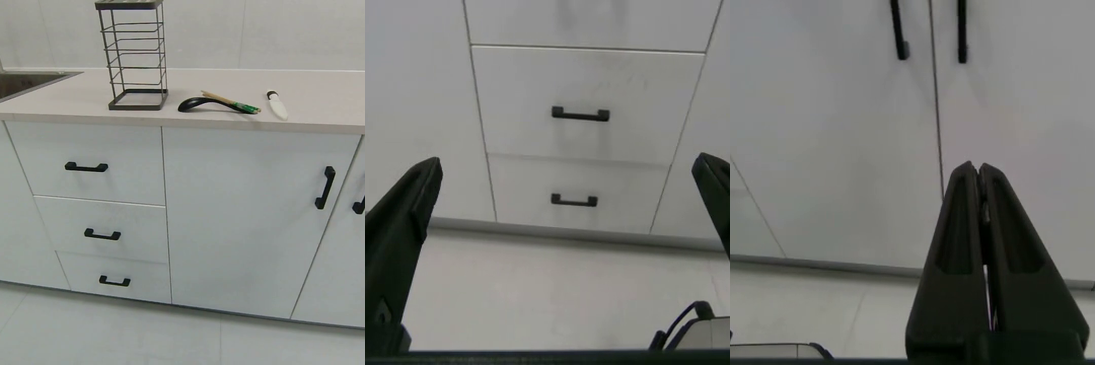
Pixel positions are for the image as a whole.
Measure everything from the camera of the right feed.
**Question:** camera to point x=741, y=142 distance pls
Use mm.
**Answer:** around 610 mm

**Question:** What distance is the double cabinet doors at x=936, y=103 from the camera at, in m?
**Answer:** around 0.482 m

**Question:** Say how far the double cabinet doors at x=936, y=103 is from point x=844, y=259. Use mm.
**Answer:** around 443 mm

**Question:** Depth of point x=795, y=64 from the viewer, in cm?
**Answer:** around 49.1 cm

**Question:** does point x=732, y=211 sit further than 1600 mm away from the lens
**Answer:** no

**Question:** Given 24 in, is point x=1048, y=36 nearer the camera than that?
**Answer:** yes

